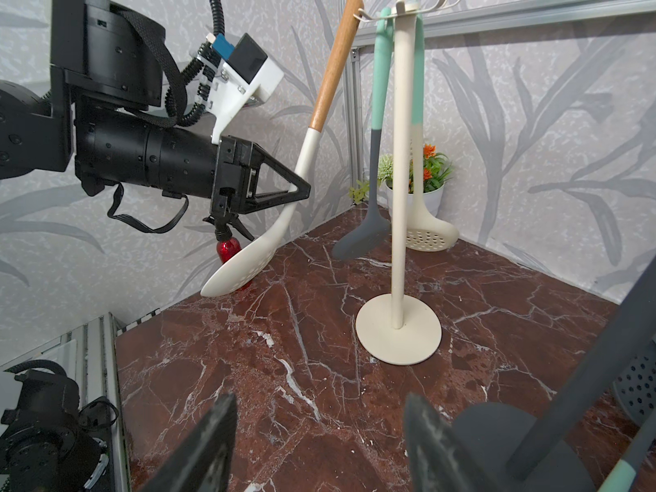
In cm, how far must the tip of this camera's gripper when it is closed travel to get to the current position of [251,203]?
22.2

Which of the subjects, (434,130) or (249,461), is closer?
(249,461)

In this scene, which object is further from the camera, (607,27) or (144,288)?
(144,288)

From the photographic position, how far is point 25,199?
447mm

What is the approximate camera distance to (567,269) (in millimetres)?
537

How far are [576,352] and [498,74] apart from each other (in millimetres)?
438

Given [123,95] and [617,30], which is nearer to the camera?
[123,95]

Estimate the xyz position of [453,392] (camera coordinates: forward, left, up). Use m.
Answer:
(0.388, -0.172, -0.188)

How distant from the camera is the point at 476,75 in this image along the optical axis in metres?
0.529

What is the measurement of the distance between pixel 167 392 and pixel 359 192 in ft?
1.748

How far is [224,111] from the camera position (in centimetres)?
25.7

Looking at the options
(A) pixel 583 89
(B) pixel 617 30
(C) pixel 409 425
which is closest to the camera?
(C) pixel 409 425

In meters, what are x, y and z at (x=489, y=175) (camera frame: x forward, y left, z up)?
(0.582, -0.330, 0.135)

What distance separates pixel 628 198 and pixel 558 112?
0.160 m

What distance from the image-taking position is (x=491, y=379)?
0.396 metres

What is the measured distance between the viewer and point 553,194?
0.510 metres

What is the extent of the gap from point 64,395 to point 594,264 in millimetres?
806

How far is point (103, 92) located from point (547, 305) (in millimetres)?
643

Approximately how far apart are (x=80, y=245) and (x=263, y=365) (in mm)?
422

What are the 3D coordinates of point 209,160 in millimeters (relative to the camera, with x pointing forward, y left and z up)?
(250, 109, 73)

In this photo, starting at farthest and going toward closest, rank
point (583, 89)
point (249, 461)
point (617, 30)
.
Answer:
point (583, 89) > point (617, 30) > point (249, 461)

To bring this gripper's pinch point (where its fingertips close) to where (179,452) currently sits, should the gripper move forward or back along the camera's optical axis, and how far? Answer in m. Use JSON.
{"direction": "back", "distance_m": 0.029}

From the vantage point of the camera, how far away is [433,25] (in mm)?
518

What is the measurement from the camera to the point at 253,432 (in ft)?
1.220

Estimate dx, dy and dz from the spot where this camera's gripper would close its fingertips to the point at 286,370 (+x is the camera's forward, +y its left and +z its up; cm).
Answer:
(34.5, 6.4, -13.4)

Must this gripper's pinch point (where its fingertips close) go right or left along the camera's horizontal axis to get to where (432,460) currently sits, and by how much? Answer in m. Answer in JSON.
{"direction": "right", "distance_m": 0.029}

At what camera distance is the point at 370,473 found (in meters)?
0.325
